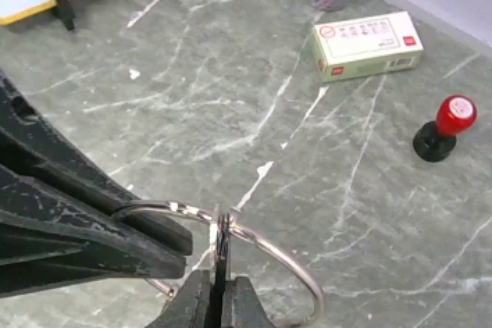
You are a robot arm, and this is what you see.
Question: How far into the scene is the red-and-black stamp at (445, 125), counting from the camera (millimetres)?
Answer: The camera is 537 mm from the red-and-black stamp at (445, 125).

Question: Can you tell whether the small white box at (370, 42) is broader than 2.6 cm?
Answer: yes

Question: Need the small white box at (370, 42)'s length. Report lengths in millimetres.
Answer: 119 mm end to end.

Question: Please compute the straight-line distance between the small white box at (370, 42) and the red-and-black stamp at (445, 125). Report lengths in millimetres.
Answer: Around 129 mm.

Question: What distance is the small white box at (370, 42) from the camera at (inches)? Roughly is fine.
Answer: 23 in or so.

